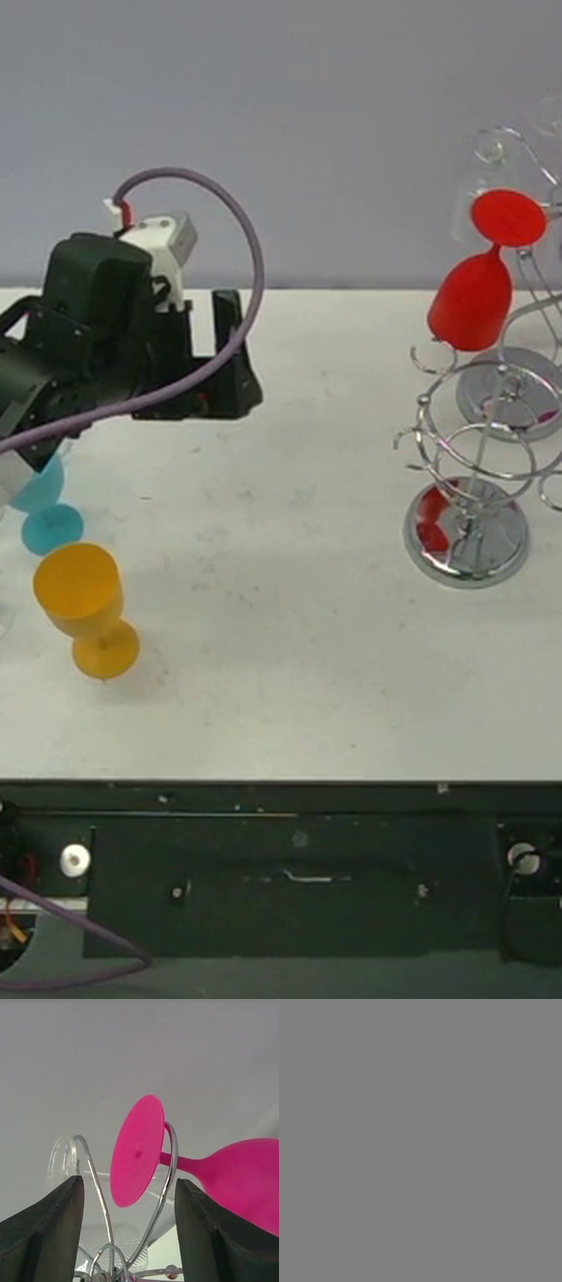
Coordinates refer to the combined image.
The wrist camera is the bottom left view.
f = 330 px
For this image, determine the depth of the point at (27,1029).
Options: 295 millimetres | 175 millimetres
295 millimetres

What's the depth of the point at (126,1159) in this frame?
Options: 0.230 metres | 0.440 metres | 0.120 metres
0.230 metres

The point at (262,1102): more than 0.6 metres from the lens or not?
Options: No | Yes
No

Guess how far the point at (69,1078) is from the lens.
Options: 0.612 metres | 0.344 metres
0.344 metres

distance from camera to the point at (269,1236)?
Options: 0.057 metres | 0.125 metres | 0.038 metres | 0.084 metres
0.084 metres

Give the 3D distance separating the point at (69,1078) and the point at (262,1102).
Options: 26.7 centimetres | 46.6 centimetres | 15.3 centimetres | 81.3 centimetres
26.7 centimetres

